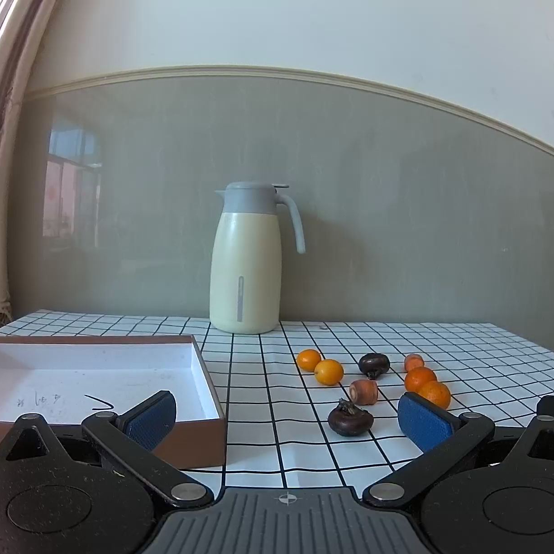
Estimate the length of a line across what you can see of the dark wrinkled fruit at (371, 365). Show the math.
Actual span ≈ 4.1 cm
Edges: (361, 372), (386, 356)
Span in the image = √((386 - 361)² + (372 - 356)²) = 30 px
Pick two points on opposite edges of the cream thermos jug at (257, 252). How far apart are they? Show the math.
Actual span ≈ 26.9 cm
Edges: (252, 333), (263, 183)
Span in the image = √((263 - 252)² + (333 - 183)²) = 150 px
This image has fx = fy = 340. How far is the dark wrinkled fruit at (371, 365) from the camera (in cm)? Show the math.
Depth = focal length · actual span / span in the image = 340 · 4.1 / 30 = 46.5 cm
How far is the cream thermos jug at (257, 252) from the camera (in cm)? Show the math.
Depth = focal length · actual span / span in the image = 340 · 26.9 / 150 = 61.0 cm
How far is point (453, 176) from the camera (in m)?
0.719
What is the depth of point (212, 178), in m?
0.661
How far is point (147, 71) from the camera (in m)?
0.583
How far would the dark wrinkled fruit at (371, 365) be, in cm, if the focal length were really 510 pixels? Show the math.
Depth = focal length · actual span / span in the image = 510 · 4.1 / 30 = 69.7 cm
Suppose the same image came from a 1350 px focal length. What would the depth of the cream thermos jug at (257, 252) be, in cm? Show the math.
Depth = focal length · actual span / span in the image = 1350 · 26.9 / 150 = 242.1 cm
